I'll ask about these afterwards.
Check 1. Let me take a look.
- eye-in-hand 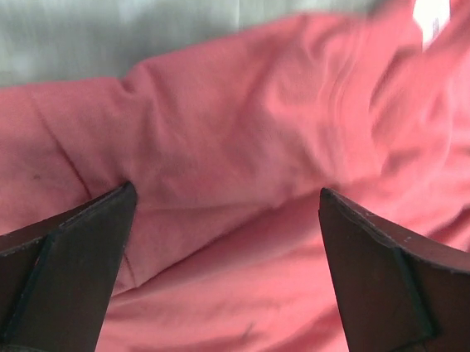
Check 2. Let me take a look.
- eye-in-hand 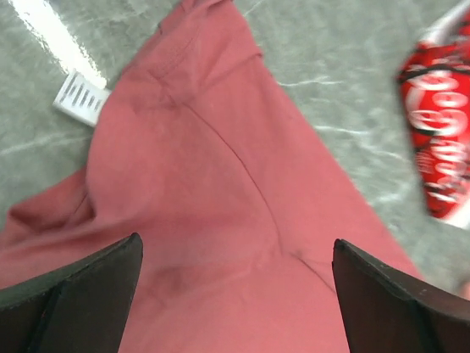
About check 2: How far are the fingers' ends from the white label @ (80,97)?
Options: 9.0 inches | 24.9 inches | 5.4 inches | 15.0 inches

5.4 inches

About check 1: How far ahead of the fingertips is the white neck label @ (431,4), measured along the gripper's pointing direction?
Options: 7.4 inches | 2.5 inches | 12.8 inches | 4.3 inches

4.3 inches

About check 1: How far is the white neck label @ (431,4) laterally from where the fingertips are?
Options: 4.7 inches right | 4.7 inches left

4.7 inches right

